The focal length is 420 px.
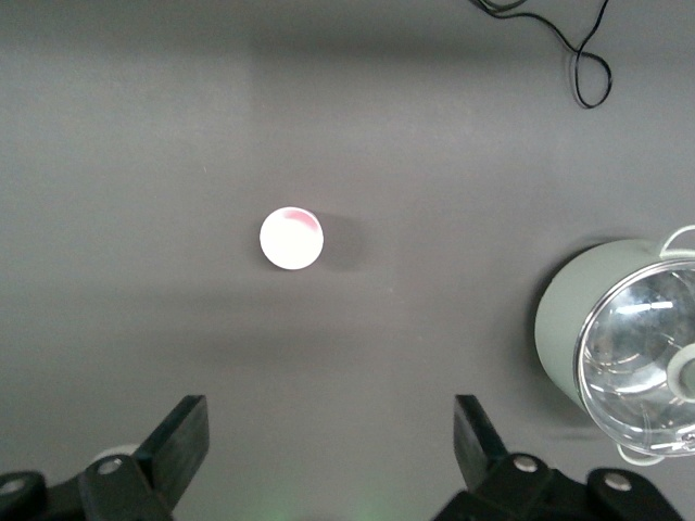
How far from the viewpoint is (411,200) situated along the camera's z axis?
581mm

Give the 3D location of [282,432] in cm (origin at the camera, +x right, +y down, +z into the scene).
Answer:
(-10.4, 26.2, 64.4)

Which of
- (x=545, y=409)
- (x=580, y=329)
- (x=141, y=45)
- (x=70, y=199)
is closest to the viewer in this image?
(x=580, y=329)

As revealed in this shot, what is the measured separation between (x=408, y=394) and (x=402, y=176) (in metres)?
0.324

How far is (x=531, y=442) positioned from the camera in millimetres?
653

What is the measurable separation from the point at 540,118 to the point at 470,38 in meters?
0.141

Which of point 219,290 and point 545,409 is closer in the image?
point 219,290

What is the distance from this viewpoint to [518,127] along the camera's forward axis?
56.4 cm

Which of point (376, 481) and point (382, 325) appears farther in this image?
point (376, 481)

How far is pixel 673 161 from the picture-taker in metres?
0.574

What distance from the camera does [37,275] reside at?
59.3cm

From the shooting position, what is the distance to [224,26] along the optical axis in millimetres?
536

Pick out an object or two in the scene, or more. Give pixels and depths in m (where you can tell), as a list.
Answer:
- grey-green pot [565, 327]: 0.523 m
- glass lid [641, 358]

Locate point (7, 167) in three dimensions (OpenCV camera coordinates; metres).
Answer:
(-0.465, -0.128, 0.564)

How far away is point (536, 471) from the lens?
0.332 feet

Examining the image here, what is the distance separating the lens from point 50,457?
64.9cm

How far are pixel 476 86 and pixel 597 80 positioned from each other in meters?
0.163

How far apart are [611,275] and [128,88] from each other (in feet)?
2.147
